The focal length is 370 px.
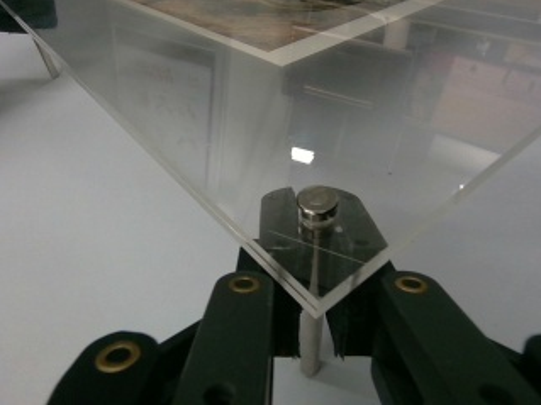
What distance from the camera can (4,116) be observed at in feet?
0.899

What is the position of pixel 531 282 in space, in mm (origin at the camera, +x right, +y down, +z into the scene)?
(105, 32, 146)

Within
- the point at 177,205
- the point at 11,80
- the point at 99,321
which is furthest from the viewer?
the point at 11,80

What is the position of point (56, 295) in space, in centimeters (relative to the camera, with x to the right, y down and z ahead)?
(-9.0, 3.9, 15.6)

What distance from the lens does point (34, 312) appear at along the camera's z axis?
0.153m

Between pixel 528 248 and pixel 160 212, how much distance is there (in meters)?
0.163

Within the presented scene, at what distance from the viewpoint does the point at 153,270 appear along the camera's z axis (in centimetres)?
15.1

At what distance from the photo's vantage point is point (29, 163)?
0.225 m

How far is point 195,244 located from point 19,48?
0.337 metres

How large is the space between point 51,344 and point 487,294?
17.2cm

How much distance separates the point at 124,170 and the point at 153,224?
0.157 feet

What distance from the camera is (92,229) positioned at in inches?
6.87

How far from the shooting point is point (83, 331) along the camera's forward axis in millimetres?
142

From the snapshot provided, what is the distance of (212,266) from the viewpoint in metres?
0.146

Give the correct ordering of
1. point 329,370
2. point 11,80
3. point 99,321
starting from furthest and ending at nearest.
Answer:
point 11,80 → point 99,321 → point 329,370

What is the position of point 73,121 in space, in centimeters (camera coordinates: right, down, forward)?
(-12.9, -5.4, 24.3)

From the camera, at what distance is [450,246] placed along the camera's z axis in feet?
0.530

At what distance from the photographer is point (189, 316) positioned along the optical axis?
0.434ft

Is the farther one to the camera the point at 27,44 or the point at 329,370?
the point at 27,44

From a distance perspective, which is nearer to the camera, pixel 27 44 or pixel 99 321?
pixel 99 321

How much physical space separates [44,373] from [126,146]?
121 mm

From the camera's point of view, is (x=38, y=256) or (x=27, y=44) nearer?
(x=38, y=256)

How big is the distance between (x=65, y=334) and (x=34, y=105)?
20.1 centimetres
